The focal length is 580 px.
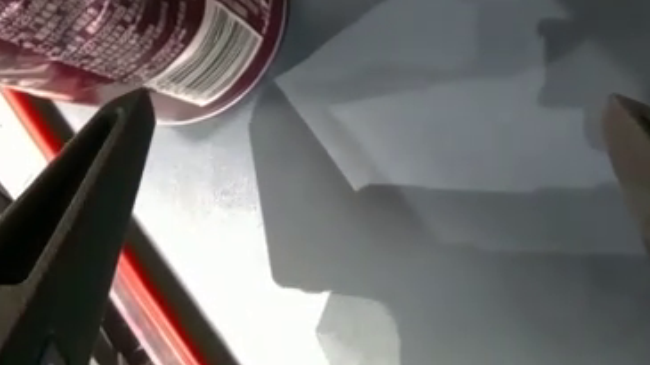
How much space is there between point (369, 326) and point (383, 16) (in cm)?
9.3

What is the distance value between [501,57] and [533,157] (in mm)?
31

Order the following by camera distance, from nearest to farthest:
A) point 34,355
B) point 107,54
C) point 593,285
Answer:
point 34,355 < point 107,54 < point 593,285

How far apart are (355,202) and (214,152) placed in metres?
0.048

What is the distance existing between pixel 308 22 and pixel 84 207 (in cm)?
11.1

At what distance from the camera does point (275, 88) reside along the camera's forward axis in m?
0.183

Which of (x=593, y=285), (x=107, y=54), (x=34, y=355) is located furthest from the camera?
(x=593, y=285)

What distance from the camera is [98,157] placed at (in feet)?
0.323

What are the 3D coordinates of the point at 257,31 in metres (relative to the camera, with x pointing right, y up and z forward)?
(-0.019, 0.042, 0.160)

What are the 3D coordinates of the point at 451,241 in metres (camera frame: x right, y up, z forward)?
(0.037, -0.017, 0.170)

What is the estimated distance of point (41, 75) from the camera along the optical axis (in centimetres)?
11.2

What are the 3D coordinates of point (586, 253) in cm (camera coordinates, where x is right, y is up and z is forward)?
(7.3, -2.0, 16.3)

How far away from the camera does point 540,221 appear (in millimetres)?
165

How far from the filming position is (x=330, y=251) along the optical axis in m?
0.177

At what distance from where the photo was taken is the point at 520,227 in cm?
16.6

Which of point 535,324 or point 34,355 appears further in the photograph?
point 535,324

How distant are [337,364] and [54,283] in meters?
0.110

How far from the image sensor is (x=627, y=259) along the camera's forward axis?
0.161 m

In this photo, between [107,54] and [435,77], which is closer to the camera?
[107,54]

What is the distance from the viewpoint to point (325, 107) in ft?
0.588

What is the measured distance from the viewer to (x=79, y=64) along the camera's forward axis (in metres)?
0.113

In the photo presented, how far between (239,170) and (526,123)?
3.46 inches
